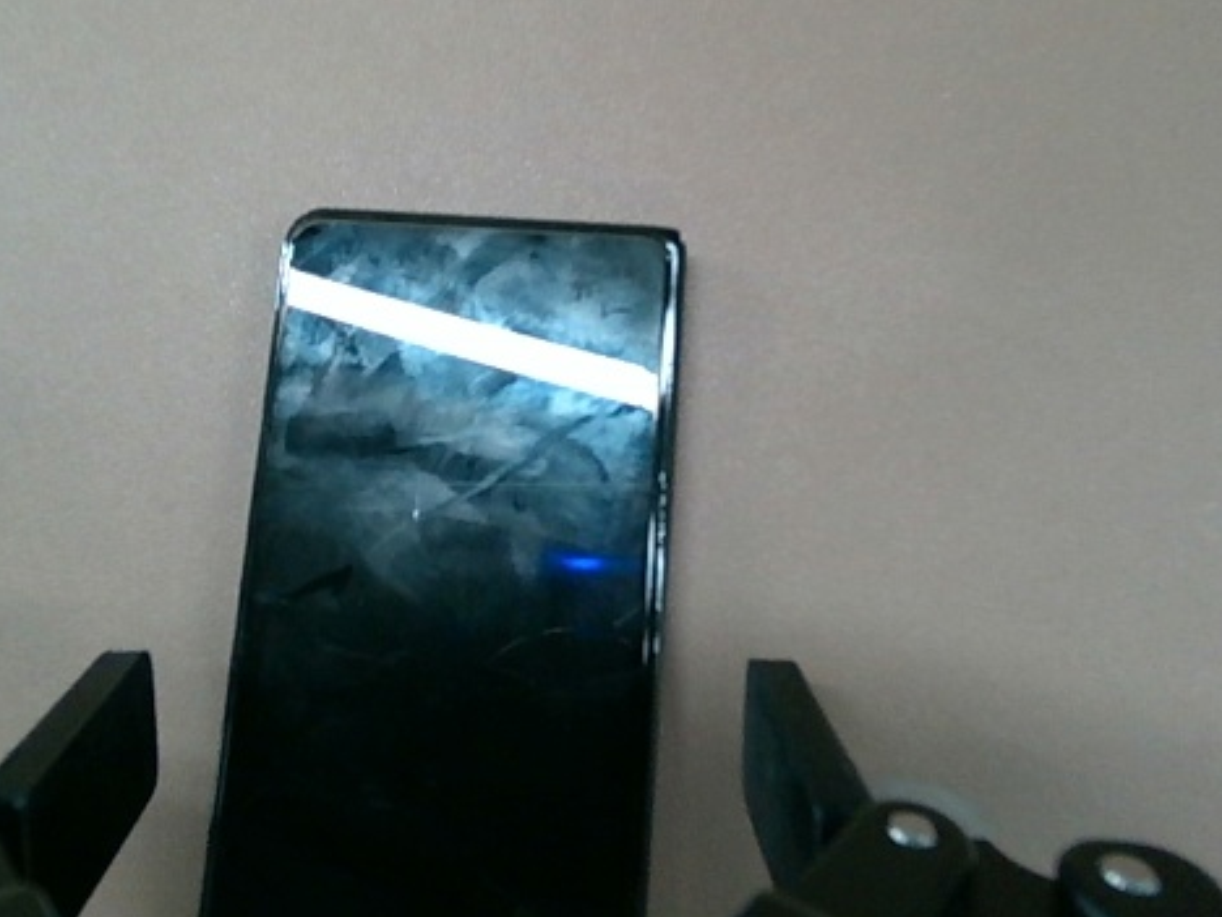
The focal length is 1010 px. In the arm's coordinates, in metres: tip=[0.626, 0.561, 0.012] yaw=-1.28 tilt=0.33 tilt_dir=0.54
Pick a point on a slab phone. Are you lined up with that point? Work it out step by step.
Slab phone: pixel (455, 552)
Where the gripper would land: (462, 682)
Gap right in the picture ≈ -0.001 m
Gap up in the picture ≈ 0.021 m
Picture right, in the arm's axes = (cos(yaw), sin(yaw)) = (cos(-1.28), sin(-1.28)) = (0.287, -0.958)
Picture up, in the arm's axes = (-sin(yaw), cos(yaw)) = (0.958, 0.287)
Move = gap right · picture right + gap up · picture up = -0.001 · (0.287, -0.958) + 0.021 · (0.958, 0.287) = (0.020, 0.007) m
New position = tip + move = (0.626, 0.561) + (0.020, 0.007) = (0.646, 0.568) m
Distance to move = √(0.020² + 0.007²) = 0.021 m
Lined up (within 0.02 m)? 0.021 ≥ 0.02, so no
